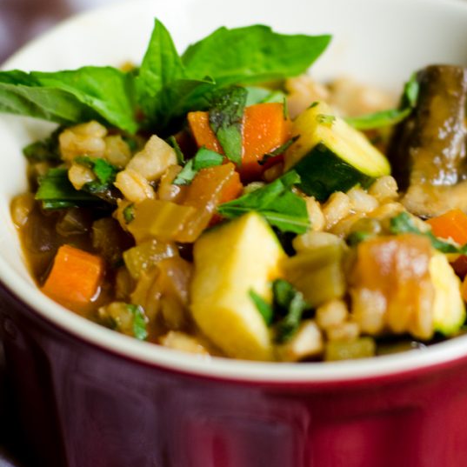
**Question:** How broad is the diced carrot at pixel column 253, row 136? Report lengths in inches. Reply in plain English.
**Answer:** To grasp the diced carrot at pixel column 253, row 136, the gripper must open about 0.5 inches.

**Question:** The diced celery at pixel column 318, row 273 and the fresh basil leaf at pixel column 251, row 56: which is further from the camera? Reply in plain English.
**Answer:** Ranking the diced celery at pixel column 318, row 273 and the fresh basil leaf at pixel column 251, row 56 by depth, the farther comes out as the fresh basil leaf.

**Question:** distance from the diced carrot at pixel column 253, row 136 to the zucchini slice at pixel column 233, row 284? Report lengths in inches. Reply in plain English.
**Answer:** A straight line from the diced carrot at pixel column 253, row 136 to the zucchini slice at pixel column 233, row 284 would be 1.6 inches long.

